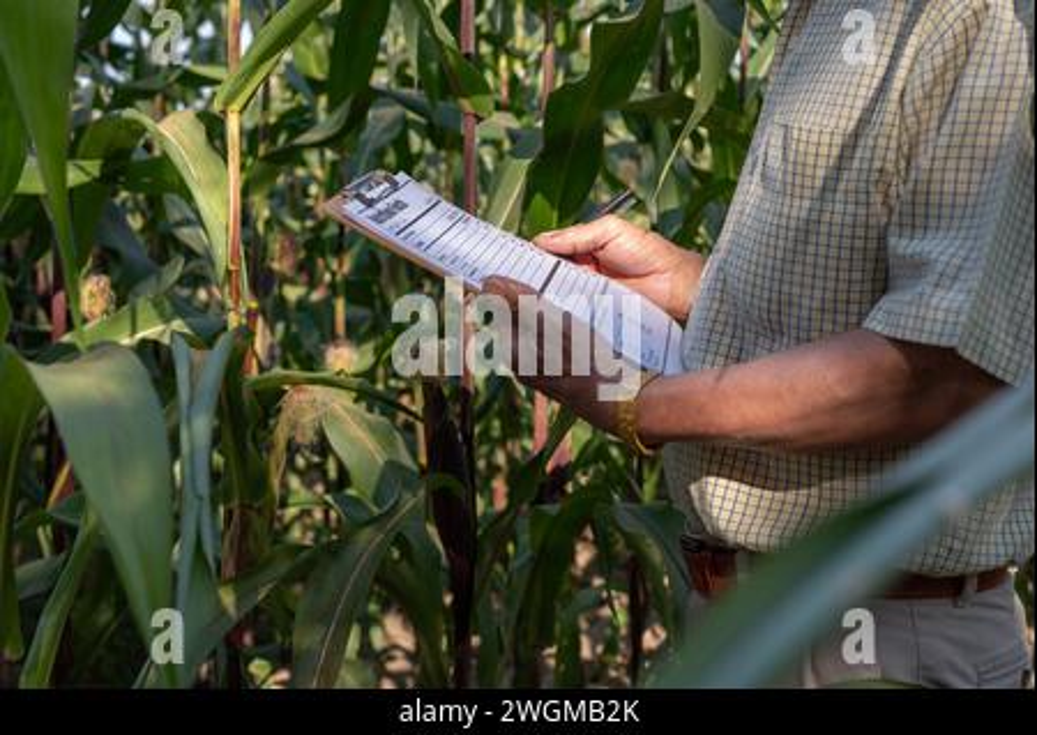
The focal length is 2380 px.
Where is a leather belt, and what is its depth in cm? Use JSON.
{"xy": [906, 586], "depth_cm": 174.2}
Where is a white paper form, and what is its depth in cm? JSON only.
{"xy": [510, 259], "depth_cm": 184.8}
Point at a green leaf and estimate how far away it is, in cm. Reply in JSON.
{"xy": [118, 464], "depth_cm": 150.6}
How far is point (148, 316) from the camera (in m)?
2.24
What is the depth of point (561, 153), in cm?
220.0
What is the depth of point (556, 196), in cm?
223.6
